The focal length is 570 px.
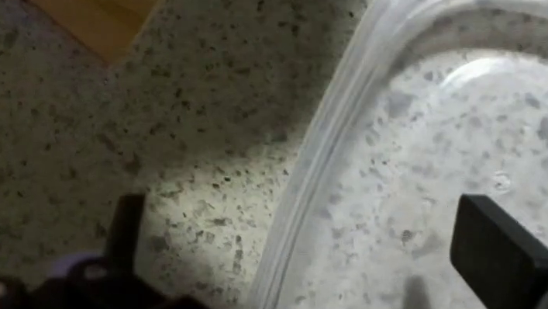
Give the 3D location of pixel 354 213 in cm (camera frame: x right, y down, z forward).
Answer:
(3.6, 2.7, 26.7)

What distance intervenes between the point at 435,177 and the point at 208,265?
0.112m

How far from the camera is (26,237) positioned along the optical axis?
28.2cm

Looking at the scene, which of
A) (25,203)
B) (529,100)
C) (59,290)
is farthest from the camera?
(25,203)

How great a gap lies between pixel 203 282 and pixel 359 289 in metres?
0.074

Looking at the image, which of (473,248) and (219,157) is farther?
(219,157)

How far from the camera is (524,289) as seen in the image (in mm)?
136

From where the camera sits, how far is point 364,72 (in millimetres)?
253

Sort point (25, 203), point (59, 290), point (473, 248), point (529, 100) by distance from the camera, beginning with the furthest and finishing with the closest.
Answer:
1. point (25, 203)
2. point (529, 100)
3. point (473, 248)
4. point (59, 290)

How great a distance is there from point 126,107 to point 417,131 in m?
0.134

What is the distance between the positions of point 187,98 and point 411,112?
0.100 m

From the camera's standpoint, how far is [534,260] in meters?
0.135

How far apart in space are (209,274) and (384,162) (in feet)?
0.323

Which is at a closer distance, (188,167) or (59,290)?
(59,290)

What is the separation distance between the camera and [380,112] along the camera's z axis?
0.850 ft

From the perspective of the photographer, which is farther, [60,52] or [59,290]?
[60,52]

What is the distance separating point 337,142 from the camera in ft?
0.862

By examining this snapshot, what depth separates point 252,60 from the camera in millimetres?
261

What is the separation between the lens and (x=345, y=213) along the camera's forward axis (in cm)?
26.8

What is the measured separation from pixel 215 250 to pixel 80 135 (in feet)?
0.289

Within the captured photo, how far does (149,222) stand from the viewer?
0.906 ft

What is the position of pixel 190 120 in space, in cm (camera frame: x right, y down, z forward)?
(-4.0, -1.6, 26.7)

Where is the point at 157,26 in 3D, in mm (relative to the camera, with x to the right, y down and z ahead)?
(-54, -60, 262)
